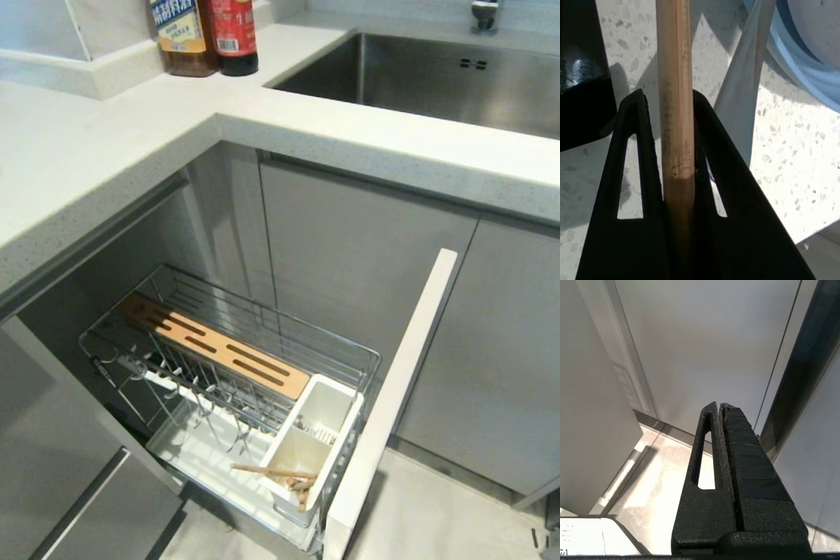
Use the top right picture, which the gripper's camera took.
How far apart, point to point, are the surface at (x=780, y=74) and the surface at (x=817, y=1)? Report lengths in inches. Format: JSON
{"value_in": 1.7}
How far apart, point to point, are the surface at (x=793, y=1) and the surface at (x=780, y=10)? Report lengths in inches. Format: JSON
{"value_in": 0.3}
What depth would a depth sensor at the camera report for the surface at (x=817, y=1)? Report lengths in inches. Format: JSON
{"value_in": 5.8}
